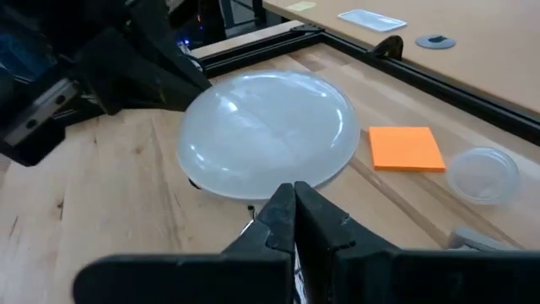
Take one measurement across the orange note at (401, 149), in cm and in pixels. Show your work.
Real size ≈ 7.7 cm
Opposite edges: (371, 149), (438, 149)
Apparent size = 438 − 371 = 67 px
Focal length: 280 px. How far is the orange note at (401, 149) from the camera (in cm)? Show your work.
Distance = focal length × real size / apparent size = 280 × 7.7 / 67 = 32.2 cm
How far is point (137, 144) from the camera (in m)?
0.42
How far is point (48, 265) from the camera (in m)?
0.28
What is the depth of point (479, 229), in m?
0.25
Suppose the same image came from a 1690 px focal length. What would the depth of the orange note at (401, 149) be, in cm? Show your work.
Distance = focal length × real size / apparent size = 1690 × 7.7 / 67 = 194.2 cm
